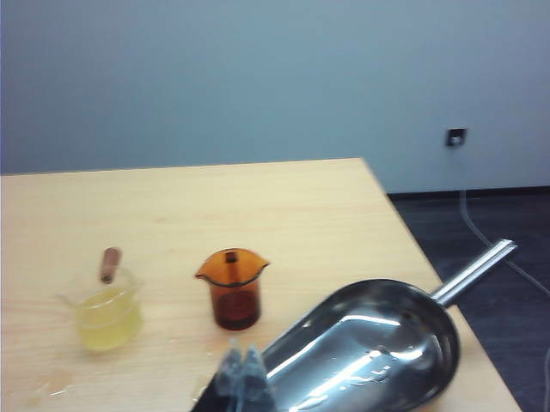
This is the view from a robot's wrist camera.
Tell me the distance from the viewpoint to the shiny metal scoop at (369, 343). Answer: 13.6 inches.
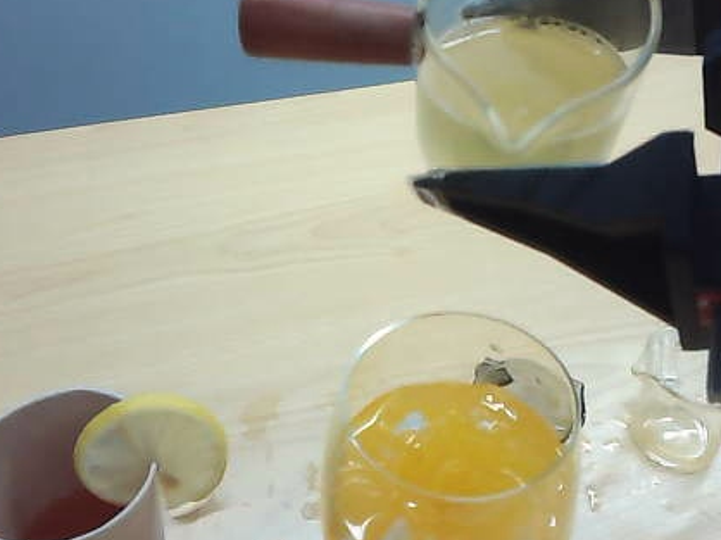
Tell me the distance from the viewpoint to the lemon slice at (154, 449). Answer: 12.6 inches.
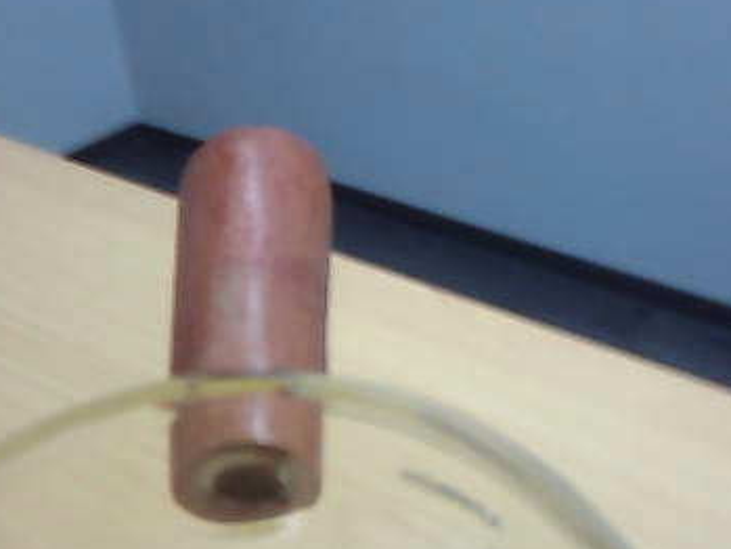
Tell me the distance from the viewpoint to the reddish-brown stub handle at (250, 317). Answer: 3.6 inches.
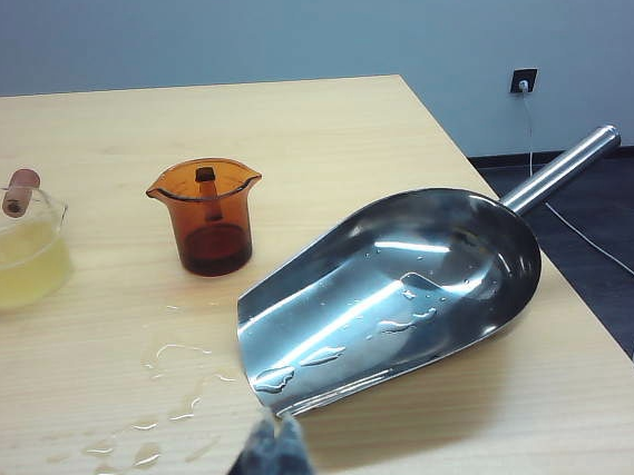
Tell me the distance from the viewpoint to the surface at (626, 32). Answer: 72.5 inches.
